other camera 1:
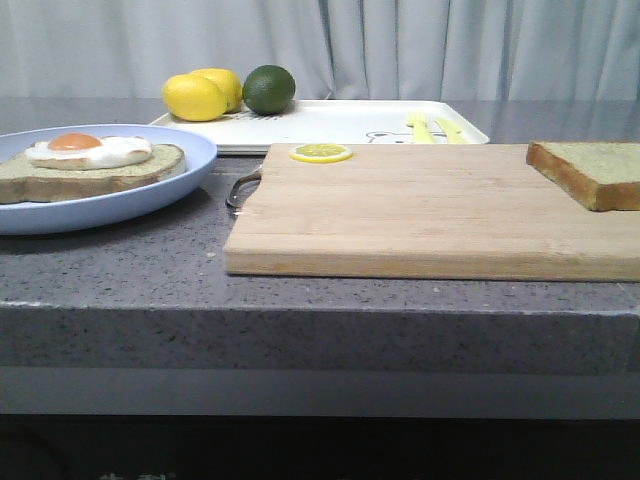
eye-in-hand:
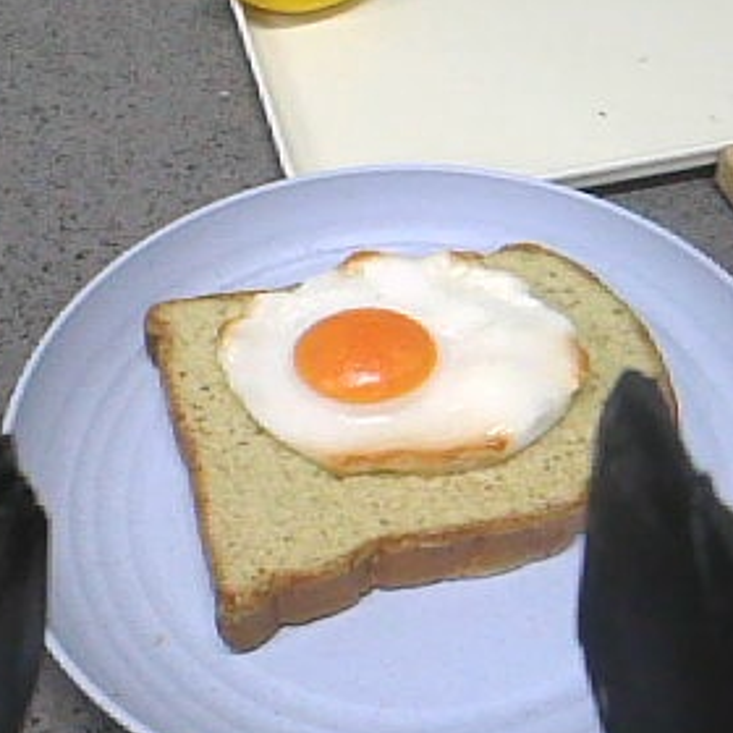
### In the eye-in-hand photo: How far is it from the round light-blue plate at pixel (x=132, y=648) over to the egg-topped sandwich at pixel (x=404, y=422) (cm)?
9.0 centimetres

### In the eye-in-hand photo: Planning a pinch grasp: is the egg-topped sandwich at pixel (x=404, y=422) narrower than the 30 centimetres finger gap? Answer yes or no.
yes

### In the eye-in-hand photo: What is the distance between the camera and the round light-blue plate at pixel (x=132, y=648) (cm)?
32.1 centimetres

